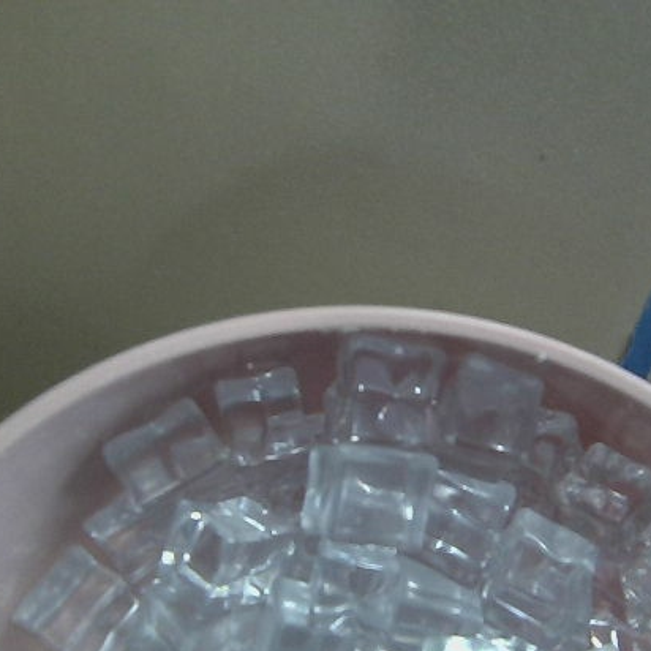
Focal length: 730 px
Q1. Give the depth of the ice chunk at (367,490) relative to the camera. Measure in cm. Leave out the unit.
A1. 16.0

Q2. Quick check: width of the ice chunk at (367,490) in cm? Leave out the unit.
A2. 2.7

